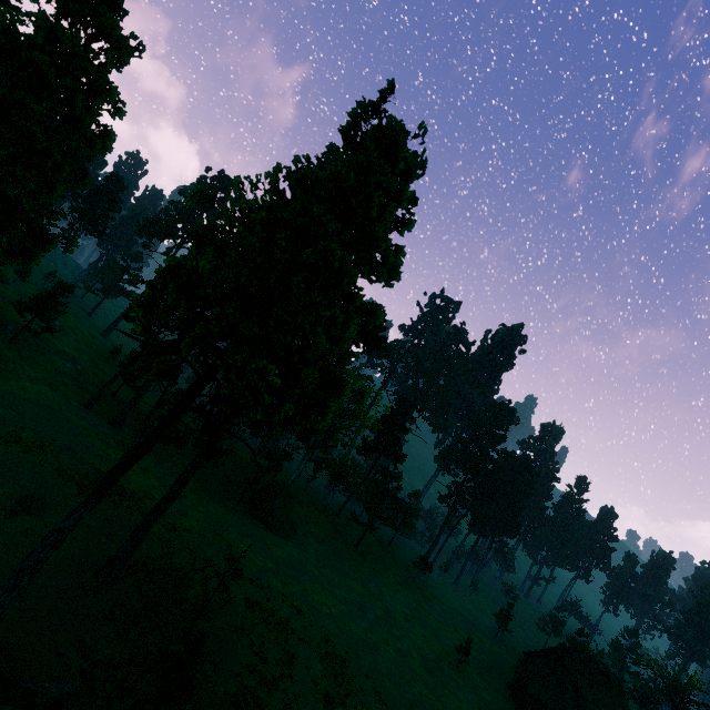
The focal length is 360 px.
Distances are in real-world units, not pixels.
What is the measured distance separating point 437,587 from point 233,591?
5037cm

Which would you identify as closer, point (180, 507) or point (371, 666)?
point (371, 666)

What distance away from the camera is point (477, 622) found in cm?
6278

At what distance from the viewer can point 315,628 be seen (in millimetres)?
31531

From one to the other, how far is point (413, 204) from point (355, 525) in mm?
56763

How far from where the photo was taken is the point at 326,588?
40469 millimetres

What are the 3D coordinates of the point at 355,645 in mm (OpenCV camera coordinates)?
(52, 27299, 33406)

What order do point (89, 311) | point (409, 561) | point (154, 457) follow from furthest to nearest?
1. point (89, 311)
2. point (409, 561)
3. point (154, 457)

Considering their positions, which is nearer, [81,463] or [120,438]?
[81,463]

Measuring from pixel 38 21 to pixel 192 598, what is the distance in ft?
106

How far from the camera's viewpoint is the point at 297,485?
6462 centimetres

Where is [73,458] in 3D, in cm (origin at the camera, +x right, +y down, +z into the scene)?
(-2369, 874, 2991)

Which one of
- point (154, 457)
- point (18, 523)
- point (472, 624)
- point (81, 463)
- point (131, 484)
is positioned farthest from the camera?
point (472, 624)

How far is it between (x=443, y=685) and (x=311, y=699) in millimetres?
21353

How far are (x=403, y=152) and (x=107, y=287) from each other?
74066 mm

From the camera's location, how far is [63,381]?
138ft

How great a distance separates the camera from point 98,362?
57.8m

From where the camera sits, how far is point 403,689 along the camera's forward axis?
3162cm

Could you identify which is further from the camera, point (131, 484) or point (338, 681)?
point (131, 484)

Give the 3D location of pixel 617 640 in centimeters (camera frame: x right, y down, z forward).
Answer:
(5294, 5764, 7162)

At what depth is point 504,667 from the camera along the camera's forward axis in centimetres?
5078

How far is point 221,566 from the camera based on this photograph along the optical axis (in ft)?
102

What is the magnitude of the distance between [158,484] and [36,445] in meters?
13.3
